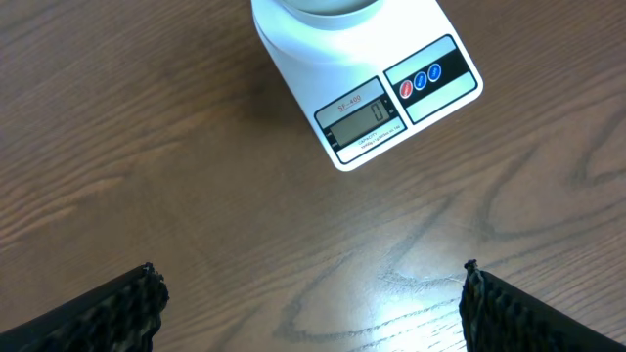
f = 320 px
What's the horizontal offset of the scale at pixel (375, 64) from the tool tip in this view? 5.3 cm right
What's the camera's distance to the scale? 28.2 cm
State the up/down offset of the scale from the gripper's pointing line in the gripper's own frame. 3.8 cm up
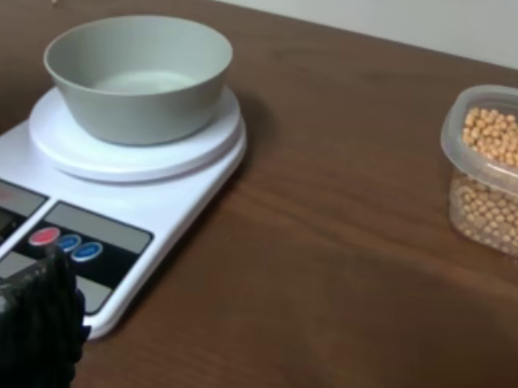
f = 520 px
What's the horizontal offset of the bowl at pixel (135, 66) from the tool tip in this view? 14.8 cm left
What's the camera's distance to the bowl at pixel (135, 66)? 39.2 cm
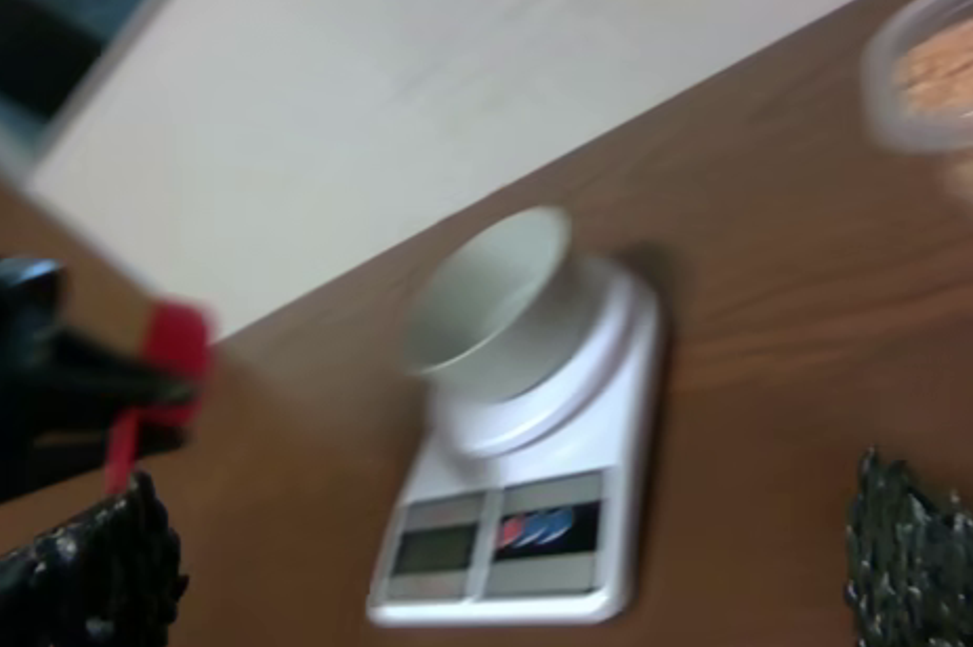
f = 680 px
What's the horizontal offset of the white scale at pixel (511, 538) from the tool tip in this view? 0.5 cm right
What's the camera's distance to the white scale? 31.6 cm
